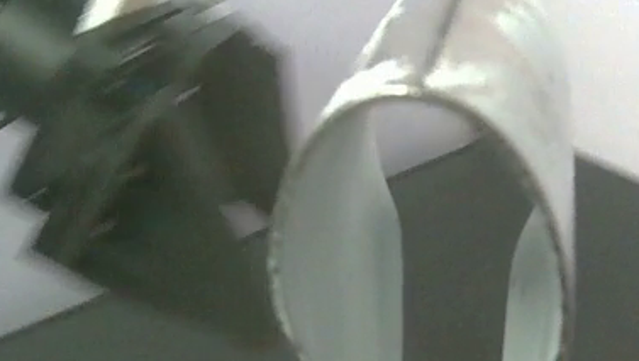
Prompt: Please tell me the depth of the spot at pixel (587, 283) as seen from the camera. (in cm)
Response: Roughly 55.2 cm from the viewpoint.

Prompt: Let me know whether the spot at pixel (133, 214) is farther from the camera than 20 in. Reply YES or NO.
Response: NO.

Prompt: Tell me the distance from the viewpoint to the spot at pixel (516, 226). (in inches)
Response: It's about 25.1 in away.

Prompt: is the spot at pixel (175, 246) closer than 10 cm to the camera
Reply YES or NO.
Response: NO.

